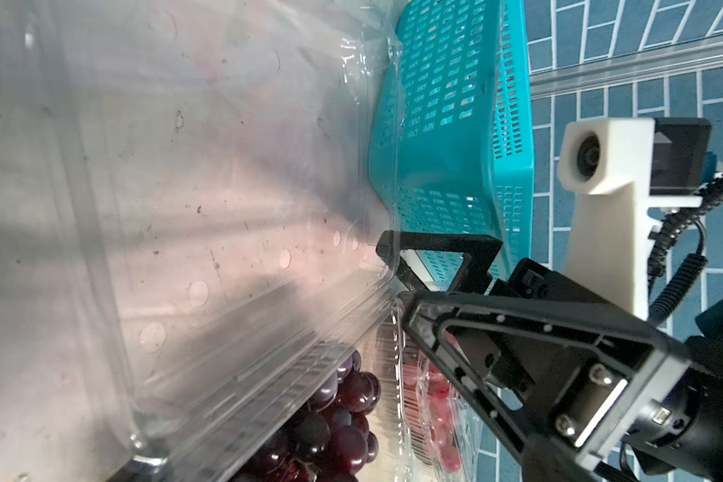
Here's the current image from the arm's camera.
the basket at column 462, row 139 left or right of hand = right
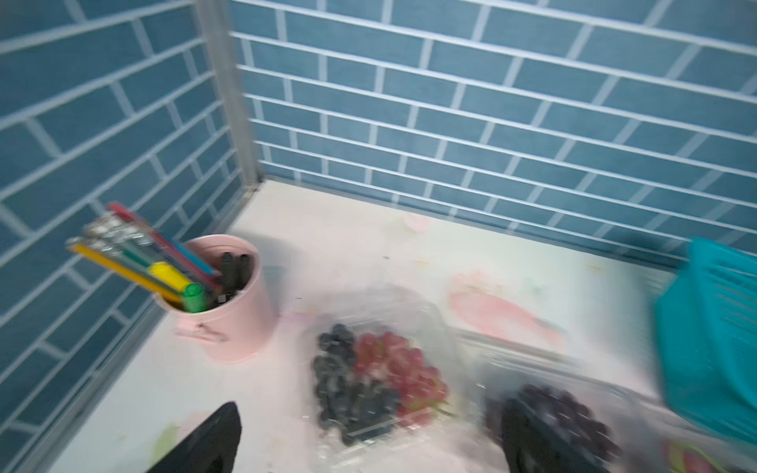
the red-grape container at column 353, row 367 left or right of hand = left
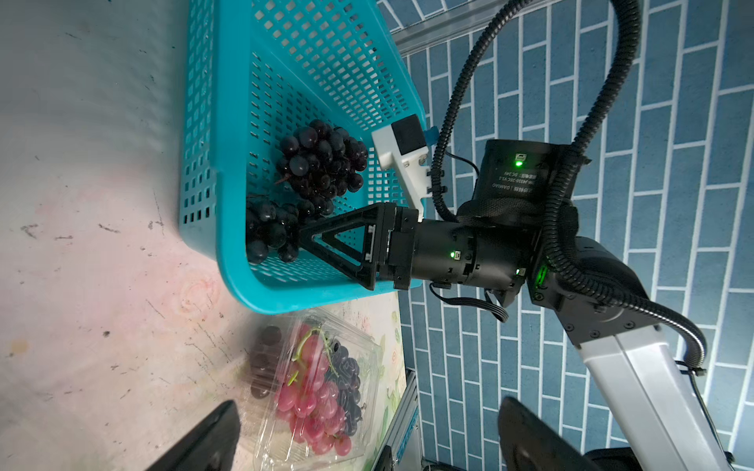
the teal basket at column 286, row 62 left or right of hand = left
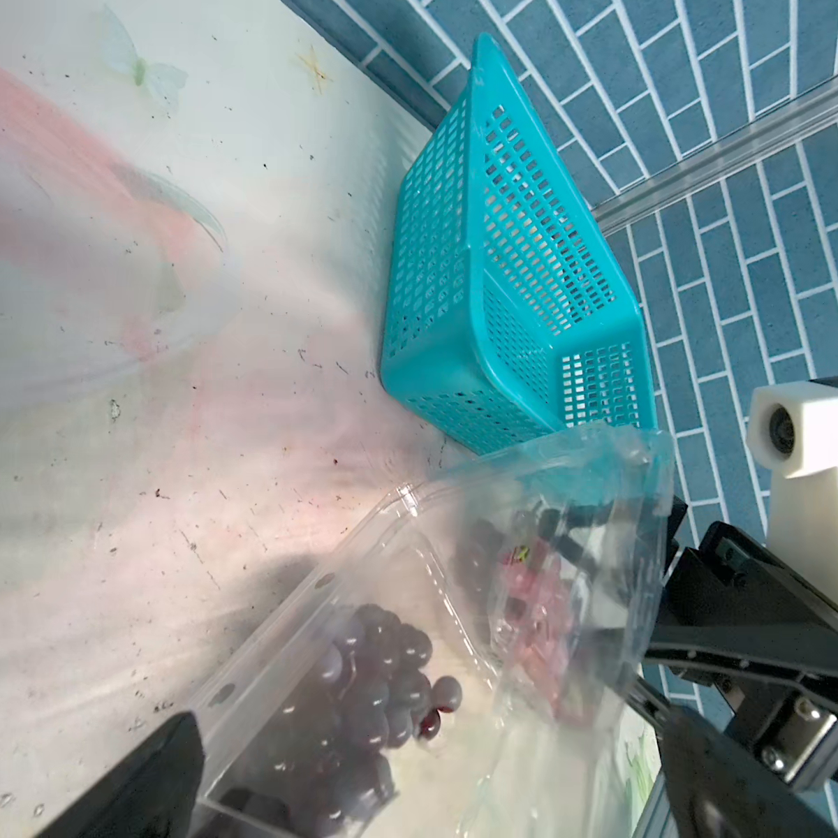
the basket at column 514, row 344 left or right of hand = right
